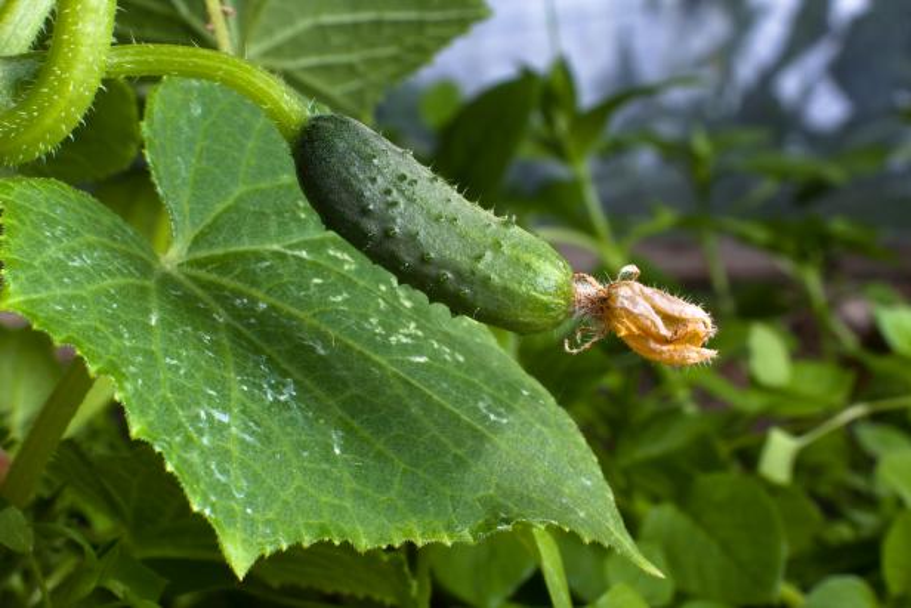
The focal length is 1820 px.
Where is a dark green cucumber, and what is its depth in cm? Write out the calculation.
Pixel: (431, 230)
Edges: (297, 144), (564, 318)
Size in pixels = sqrt((564 - 297)**2 + (318 - 144)**2) = 319 px
True size ~ 7.6 cm
Depth = focal length * true size / size in pixels = 1820 * 7.6 / 319 = 43.4 cm
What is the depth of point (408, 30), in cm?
64.7
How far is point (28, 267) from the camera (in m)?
0.411
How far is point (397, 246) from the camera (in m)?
0.431
